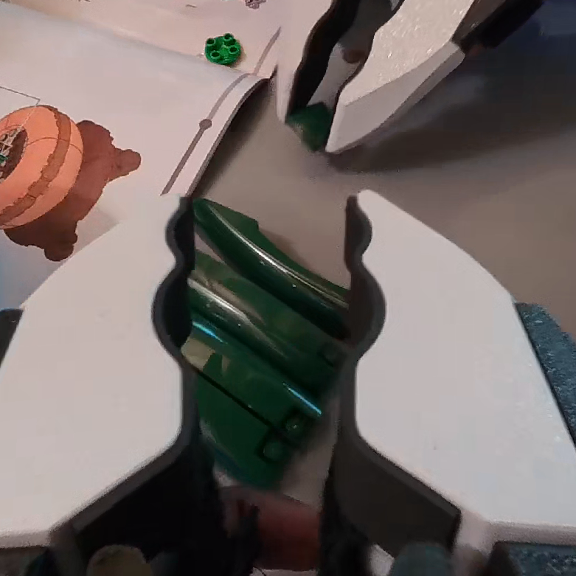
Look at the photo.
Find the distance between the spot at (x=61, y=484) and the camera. 69 millimeters.
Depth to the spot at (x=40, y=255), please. 210 millimeters.
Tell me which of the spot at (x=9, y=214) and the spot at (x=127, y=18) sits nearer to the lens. The spot at (x=9, y=214).
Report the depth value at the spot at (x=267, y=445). 171 millimeters.
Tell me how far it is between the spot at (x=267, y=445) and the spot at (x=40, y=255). 107 millimeters.
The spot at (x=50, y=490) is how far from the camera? 68 millimeters.
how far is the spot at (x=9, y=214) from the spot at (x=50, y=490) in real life 178 millimeters.
